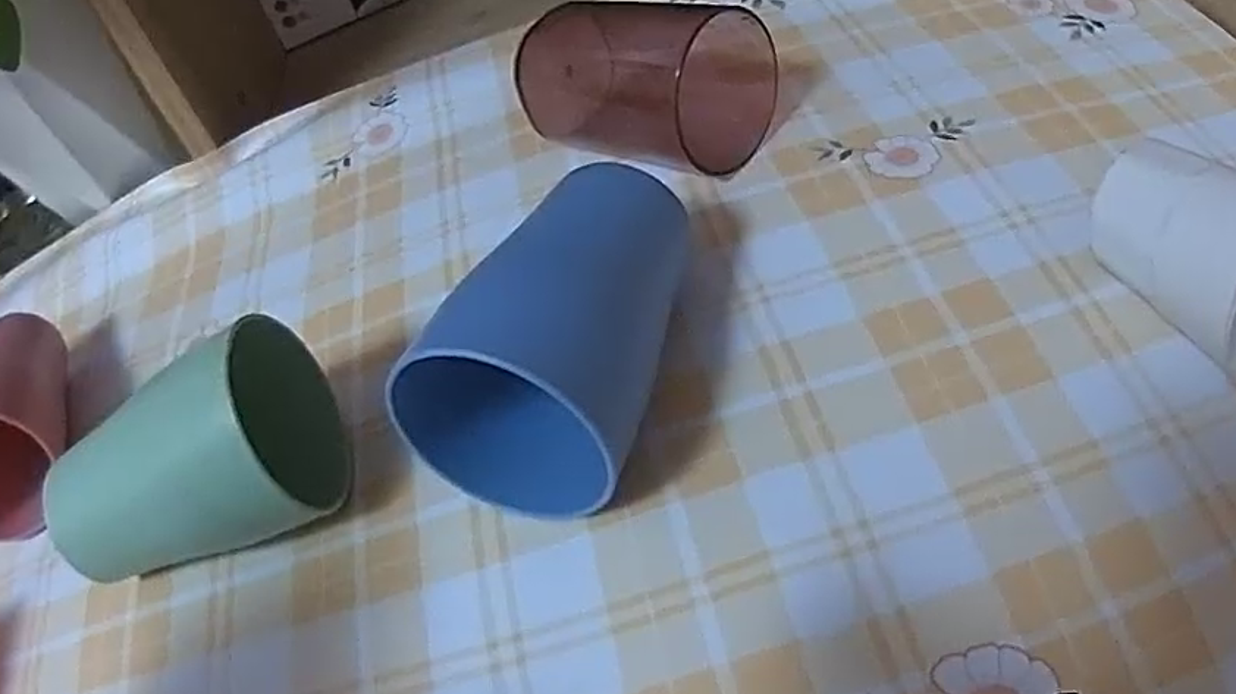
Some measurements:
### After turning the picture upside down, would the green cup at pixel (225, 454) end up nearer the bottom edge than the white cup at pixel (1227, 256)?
No

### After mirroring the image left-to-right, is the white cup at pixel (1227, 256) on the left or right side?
Left

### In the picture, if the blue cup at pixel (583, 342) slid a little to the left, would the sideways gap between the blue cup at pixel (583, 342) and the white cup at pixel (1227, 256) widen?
Yes

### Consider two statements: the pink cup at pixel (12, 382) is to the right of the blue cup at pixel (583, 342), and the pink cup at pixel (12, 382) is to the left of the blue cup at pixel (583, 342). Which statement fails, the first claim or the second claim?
The first claim

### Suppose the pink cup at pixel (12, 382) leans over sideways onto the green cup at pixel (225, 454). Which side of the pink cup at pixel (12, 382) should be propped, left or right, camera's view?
Right

